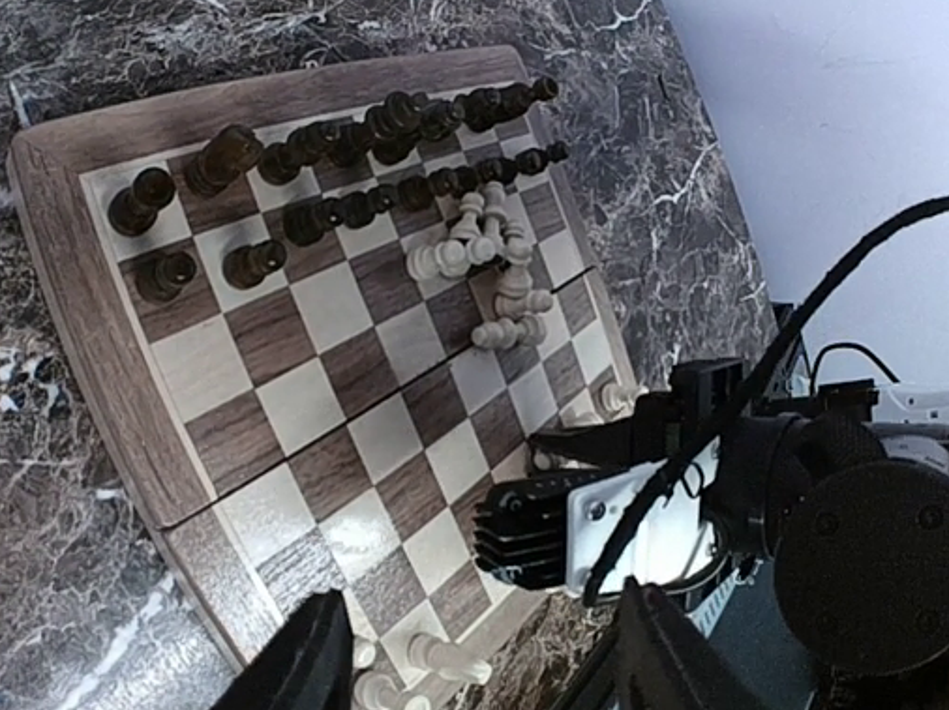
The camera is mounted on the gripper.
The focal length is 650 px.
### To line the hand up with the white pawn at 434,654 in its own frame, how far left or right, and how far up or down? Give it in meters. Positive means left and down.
(0.018, 0.152)

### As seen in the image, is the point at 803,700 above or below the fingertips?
Below

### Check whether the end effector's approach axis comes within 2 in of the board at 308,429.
No

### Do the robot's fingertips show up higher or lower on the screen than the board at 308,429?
Lower

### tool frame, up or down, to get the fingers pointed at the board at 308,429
down

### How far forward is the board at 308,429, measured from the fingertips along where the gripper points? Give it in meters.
0.129

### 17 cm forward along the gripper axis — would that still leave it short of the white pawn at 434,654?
No

